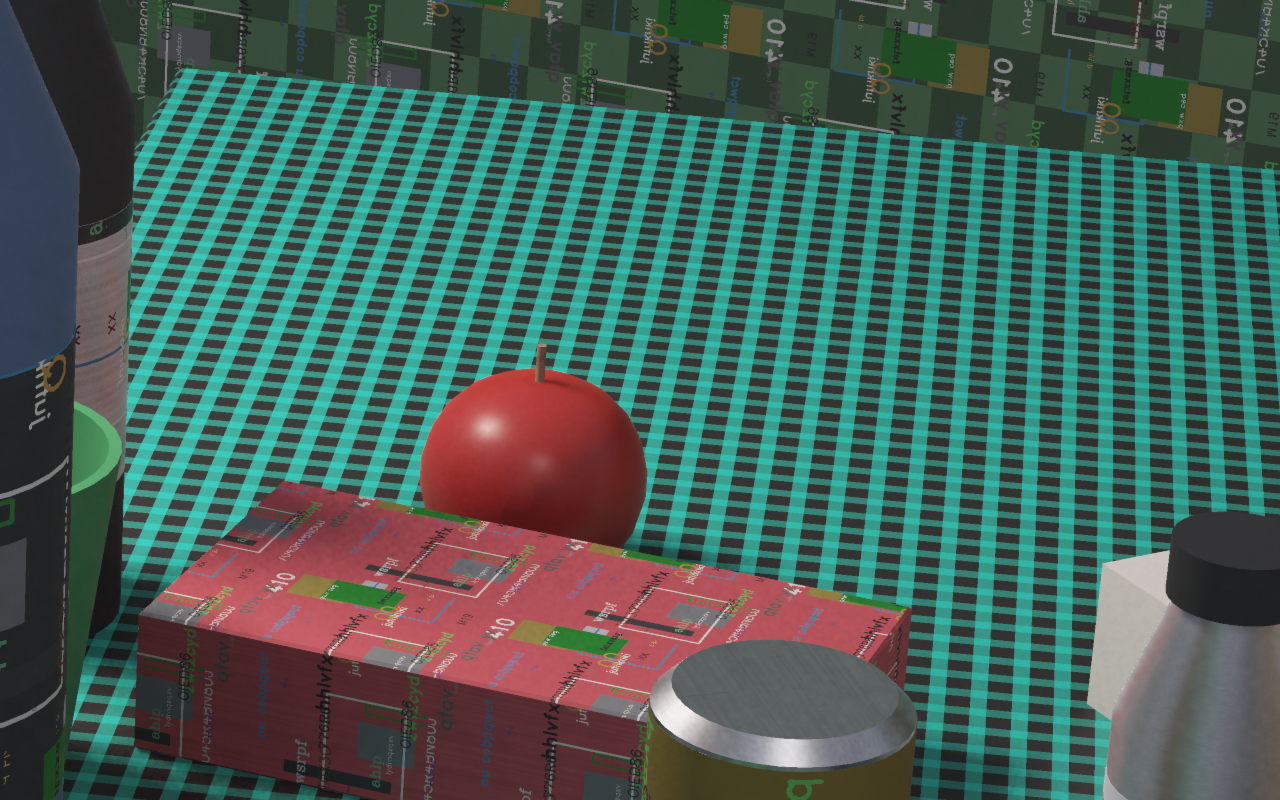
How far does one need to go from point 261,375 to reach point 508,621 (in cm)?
25.5

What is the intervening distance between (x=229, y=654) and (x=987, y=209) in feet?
1.601

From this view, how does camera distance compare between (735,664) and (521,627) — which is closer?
(735,664)

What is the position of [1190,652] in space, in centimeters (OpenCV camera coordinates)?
(11.6, 5.3, 106.4)

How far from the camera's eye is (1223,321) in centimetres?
157.4

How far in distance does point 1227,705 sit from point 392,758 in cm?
24.8

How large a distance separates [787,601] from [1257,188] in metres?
0.470

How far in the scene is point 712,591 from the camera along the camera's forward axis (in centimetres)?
127.1

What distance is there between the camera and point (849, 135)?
5.617 ft

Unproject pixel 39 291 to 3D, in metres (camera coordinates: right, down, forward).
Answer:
(-0.128, -0.023, 1.079)

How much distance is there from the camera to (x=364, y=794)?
4.049 feet

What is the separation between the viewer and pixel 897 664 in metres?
1.267

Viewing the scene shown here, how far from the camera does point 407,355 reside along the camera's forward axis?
150.3 cm

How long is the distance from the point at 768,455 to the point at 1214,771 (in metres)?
0.402

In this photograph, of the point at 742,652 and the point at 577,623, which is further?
the point at 577,623

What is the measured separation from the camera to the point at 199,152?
1653mm

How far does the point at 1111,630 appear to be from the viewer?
1.298m

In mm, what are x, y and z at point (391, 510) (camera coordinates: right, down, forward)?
(-64, 28, 1304)

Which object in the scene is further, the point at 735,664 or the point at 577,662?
the point at 577,662

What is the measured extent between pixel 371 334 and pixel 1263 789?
1.668 ft

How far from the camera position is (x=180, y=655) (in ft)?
4.060
